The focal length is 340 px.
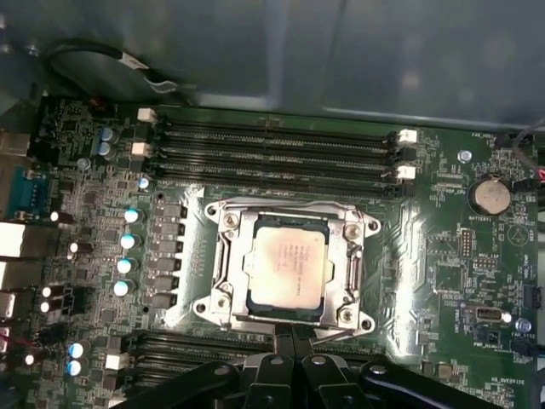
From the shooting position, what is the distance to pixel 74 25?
5.69 inches

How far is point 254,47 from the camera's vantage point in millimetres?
149

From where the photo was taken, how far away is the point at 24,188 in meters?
0.196

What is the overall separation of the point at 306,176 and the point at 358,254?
54 millimetres

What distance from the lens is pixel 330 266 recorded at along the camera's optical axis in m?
0.190

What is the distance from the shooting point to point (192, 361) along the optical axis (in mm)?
190

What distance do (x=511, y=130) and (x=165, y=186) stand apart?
0.211 m

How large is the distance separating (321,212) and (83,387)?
0.170 meters

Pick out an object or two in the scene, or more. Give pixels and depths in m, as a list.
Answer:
- cpu (289, 268): 0.189 m
- metal-framed socket (217, 256): 0.194 m

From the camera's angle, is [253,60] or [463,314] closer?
[253,60]

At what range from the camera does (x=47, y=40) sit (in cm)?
15.5

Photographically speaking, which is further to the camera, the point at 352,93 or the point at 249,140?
the point at 249,140

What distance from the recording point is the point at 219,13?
0.422 ft

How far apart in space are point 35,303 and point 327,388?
0.608ft

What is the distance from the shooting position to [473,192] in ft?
0.642

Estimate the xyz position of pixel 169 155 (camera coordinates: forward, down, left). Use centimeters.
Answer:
(20.3, -3.2, 6.1)

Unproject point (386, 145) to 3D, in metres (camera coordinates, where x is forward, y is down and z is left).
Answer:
(0.199, -0.038, -0.068)
